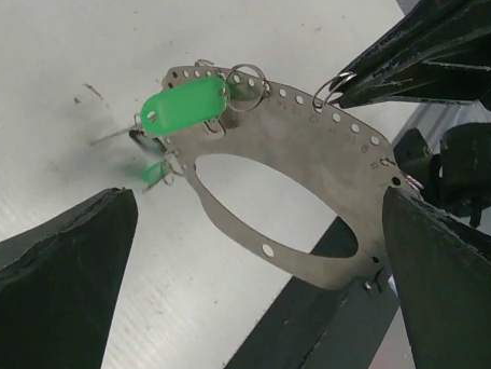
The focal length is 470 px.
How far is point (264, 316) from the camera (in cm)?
40.1
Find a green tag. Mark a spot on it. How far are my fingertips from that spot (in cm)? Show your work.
Where the fingertips would meet: pixel (256, 198), depth ≈ 14.9 cm
Green tag: pixel (179, 108), depth ≈ 23.6 cm
Forward = object depth - fingertip depth = 23.6 - 14.9 = 8.7 cm
Right of the fingertips ≈ -4.0 cm
Down from the fingertips ≈ -3.4 cm
Straight-line distance = √(forward² + right² + down²) = √(8.7² + (-4.0)² + (-3.4)²) = 10.2 cm
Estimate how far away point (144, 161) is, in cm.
37.1
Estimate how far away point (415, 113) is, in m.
0.623
